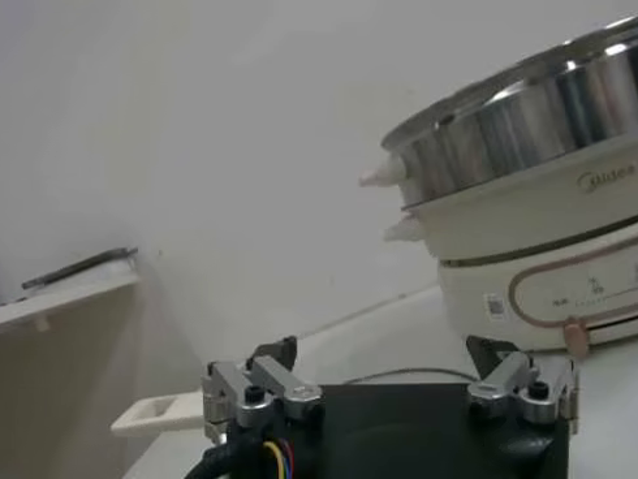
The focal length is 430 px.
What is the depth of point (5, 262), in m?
0.740
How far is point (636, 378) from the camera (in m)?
0.280
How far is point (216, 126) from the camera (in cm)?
72.5
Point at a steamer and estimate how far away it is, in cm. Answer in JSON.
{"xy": [567, 119], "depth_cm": 29.3}
